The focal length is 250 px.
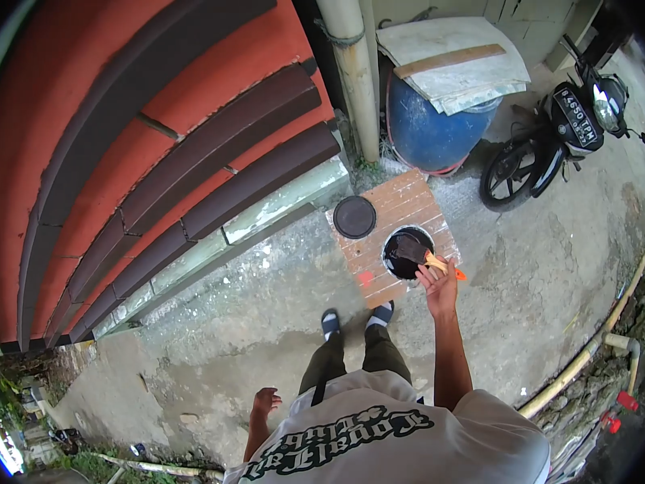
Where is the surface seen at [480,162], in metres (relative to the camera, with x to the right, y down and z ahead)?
(1.058, -0.530, 1.347)

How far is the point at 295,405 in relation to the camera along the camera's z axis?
0.544 m

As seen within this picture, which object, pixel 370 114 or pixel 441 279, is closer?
pixel 441 279

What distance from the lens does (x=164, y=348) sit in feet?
5.712

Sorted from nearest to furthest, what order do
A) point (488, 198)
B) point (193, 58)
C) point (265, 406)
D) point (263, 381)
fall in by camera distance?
point (193, 58), point (265, 406), point (488, 198), point (263, 381)

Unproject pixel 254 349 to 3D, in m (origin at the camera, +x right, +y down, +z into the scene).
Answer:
(-0.467, 0.744, 1.564)

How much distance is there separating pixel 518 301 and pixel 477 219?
2.164 feet

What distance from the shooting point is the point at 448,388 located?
389mm

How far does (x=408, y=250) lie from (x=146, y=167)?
2.229ft

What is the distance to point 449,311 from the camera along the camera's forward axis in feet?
1.666

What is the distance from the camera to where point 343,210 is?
102.4 cm

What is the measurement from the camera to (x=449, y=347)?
445mm

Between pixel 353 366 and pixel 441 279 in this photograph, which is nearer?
pixel 441 279

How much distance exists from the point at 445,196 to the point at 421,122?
681mm

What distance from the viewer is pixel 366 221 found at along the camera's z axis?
3.293 ft

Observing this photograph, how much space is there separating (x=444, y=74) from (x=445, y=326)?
2.426ft

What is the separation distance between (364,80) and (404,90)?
0.880 feet

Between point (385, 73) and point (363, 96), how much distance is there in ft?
1.267

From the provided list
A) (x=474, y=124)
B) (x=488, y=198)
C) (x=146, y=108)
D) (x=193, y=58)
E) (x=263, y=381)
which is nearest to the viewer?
(x=193, y=58)

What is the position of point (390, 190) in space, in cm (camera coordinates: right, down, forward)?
(28.2, -21.2, 99.0)

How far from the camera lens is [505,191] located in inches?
51.04

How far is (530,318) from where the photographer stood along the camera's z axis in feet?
3.943
